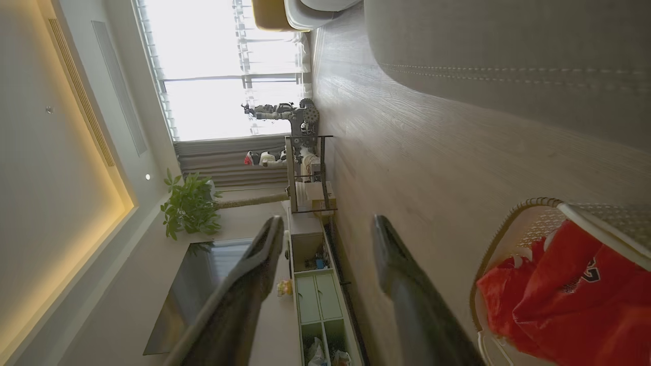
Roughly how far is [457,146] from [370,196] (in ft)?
2.855

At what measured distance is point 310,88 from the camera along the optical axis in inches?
154.18

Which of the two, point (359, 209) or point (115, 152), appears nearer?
point (359, 209)

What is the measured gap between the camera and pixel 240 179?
4350 millimetres

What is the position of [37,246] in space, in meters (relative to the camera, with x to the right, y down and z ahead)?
(-2.635, 0.578, 2.231)

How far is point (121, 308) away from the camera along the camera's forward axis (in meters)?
2.552

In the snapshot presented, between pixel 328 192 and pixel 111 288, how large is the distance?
8.587 feet

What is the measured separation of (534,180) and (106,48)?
4.592 m

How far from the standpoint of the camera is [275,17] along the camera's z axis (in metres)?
2.576

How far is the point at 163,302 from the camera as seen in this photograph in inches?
103.87

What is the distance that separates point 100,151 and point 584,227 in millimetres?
4195

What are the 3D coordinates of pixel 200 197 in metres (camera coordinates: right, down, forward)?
(-1.830, 0.211, 3.736)

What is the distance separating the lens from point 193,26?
11.354 feet

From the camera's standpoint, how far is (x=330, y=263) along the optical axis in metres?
2.241

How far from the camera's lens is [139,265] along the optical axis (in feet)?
10.000

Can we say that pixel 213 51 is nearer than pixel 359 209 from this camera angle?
No

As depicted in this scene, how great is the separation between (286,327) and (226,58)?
3.590 m

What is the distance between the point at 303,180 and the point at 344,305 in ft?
5.246

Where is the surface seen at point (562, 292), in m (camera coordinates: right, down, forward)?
(0.324, 0.148, 0.335)

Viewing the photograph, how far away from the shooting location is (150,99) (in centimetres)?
374.3

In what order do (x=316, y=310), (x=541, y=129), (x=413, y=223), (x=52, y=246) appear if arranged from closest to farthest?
(x=541, y=129) → (x=413, y=223) → (x=316, y=310) → (x=52, y=246)

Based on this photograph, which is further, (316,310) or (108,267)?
(108,267)

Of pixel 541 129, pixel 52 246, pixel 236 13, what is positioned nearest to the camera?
pixel 541 129
